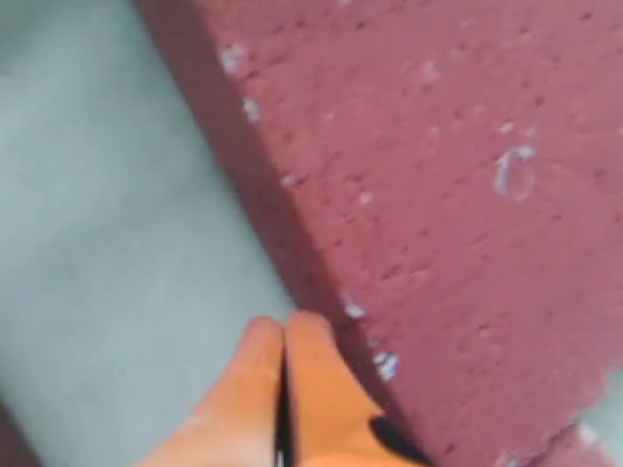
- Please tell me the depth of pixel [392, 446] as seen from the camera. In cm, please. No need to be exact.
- 8 cm
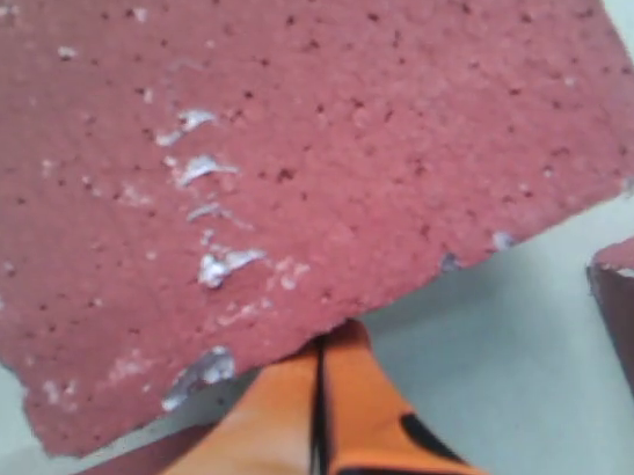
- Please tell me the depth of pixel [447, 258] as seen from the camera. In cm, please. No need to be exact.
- 9 cm
